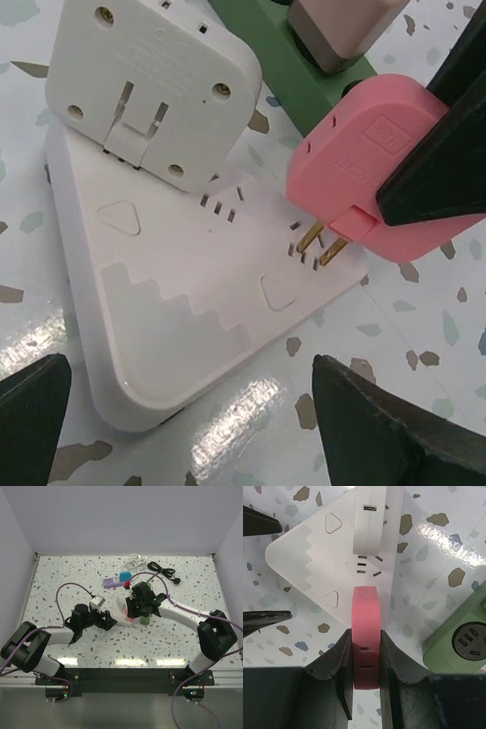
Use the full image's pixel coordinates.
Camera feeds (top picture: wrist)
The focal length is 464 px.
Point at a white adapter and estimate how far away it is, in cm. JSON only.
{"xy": [148, 83], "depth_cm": 14.5}
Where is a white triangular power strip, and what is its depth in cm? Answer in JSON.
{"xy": [172, 296], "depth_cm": 15.8}
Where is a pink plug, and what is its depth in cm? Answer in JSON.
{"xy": [373, 160], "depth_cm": 15.0}
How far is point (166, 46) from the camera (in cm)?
13.5
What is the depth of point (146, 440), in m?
0.18
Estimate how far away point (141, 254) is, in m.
0.16
